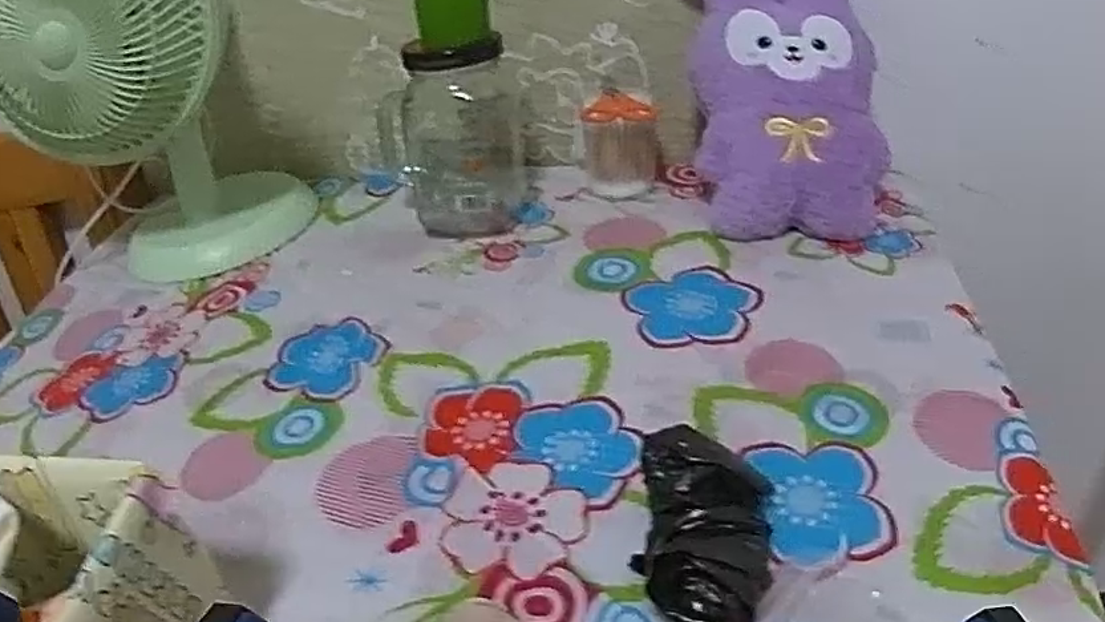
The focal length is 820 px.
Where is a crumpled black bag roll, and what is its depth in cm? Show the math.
Location: (704, 533)
Endpoints: (648, 527), (771, 538)
Size in the image = √((771 - 648)² + (538 - 527)²) = 123 px
Actual size ≈ 4.9 cm
Distance from the camera = focal length × actual size / size in the image = 820 × 4.9 / 123 = 32.7 cm
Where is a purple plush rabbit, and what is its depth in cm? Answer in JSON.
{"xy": [790, 108], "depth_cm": 52.9}
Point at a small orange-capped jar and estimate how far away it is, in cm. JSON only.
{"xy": [620, 148], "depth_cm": 60.3}
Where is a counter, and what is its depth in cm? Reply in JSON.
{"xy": [751, 320], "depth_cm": 47.8}
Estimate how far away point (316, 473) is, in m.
0.387
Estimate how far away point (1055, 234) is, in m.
0.695
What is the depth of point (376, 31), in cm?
63.8
